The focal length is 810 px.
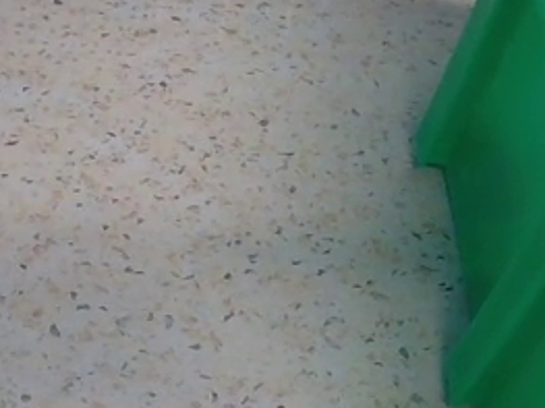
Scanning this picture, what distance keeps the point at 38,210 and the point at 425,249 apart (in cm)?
11.3

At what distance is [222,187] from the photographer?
247 millimetres

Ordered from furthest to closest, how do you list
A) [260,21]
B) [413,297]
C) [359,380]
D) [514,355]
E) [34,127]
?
[260,21], [34,127], [413,297], [359,380], [514,355]

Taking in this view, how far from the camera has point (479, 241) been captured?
0.752 feet

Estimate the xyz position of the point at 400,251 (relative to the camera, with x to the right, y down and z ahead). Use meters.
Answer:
(0.036, 0.014, 0.241)

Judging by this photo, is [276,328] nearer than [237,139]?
Yes

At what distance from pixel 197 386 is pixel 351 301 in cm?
5.2

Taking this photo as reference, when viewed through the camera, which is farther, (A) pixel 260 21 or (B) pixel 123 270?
(A) pixel 260 21

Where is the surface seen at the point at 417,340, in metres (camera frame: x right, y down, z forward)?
(0.038, 0.036, 0.217)

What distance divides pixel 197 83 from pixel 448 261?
0.104m

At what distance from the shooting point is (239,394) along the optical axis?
19.3 centimetres

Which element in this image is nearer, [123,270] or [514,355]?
[514,355]

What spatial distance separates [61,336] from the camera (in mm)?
195

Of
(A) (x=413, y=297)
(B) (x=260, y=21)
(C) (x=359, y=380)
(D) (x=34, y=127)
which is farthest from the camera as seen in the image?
(B) (x=260, y=21)

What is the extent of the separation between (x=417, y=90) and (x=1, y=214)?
15.7cm

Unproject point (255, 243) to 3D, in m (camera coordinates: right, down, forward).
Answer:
(-0.005, 0.011, 0.233)

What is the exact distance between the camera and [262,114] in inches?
10.91

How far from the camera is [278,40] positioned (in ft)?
1.028

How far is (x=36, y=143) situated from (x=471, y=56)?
128mm

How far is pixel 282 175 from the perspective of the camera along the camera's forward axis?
0.841 feet

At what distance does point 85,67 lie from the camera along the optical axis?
0.917ft

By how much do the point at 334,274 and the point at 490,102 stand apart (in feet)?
0.204

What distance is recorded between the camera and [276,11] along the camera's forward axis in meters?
0.328
